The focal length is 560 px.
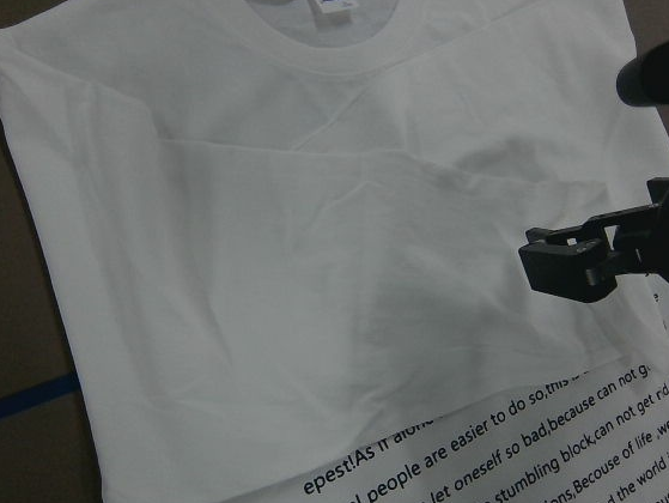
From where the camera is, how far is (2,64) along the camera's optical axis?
1.030 feet

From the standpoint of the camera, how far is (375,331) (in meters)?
0.35

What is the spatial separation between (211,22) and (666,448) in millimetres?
448

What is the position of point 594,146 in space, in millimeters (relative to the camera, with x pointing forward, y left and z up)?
(457, -210, 85)

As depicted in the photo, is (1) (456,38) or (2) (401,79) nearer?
(2) (401,79)

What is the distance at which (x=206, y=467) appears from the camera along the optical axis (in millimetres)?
296

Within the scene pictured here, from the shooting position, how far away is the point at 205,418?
30.3cm

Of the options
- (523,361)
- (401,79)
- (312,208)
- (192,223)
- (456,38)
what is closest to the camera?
(192,223)

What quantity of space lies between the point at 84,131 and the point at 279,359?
0.18 meters

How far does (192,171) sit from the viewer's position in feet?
1.11

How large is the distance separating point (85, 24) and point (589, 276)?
1.052ft

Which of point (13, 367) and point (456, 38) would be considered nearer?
point (13, 367)

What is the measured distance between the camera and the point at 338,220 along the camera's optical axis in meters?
0.36

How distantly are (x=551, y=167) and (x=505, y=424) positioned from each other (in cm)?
19.9

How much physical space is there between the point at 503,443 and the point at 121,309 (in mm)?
259

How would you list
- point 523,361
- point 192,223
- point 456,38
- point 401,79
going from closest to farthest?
point 192,223
point 523,361
point 401,79
point 456,38

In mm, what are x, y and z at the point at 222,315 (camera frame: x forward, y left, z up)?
(323, 66, -37)

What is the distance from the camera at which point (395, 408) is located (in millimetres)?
347

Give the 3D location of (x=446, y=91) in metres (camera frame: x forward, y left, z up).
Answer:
(0.420, -0.084, 0.119)

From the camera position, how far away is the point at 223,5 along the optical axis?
1.224 ft

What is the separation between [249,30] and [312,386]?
23.8 cm

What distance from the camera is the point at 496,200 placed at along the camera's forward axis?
0.41 metres

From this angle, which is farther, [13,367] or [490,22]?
[490,22]
